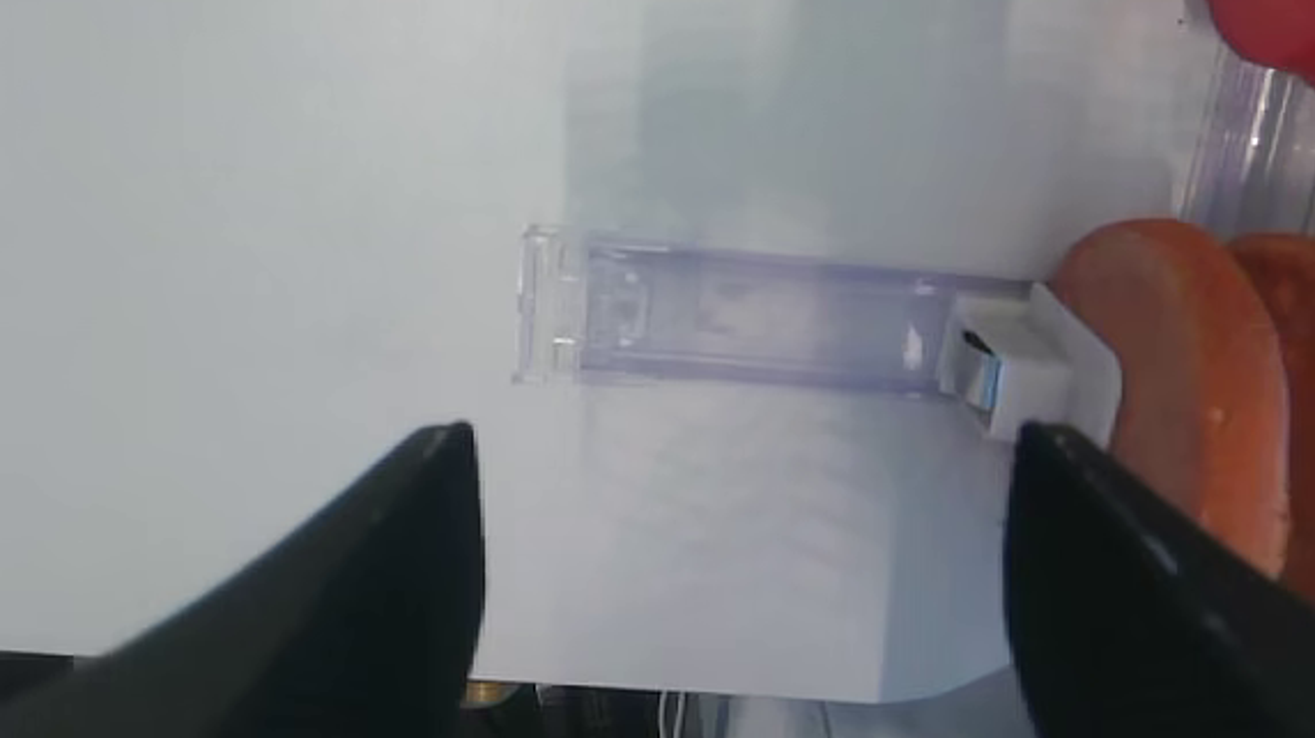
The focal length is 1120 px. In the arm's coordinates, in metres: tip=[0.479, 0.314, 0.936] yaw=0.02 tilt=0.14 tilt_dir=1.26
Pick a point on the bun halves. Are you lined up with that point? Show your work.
Bun halves: pixel (1279, 410)
Going straight down, the gripper lands at: (706, 166)
Offset right in the image ≈ 0.098 m
Offset up in the image ≈ -0.026 m
Image right, in the arm's axes = (cos(yaw), sin(yaw)) = (cos(0.02), sin(0.02)) = (1.000, 0.020)
Image up, in the arm's axes = (-sin(yaw), cos(yaw)) = (-0.020, 1.000)
Move = offset right * image right + offset up * image up = 0.098 * (1.000, 0.020) + (-0.026) * (-0.020, 1.000) = (0.099, -0.024) m
New position = tip + move = (0.479, 0.314) + (0.099, -0.024) = (0.578, 0.290) m
Length of the move = sqrt(0.099^2 + (-0.024)^2) = 0.102 m
Lined up (within 0.02 m)? 0.102 >= 0.02, so no
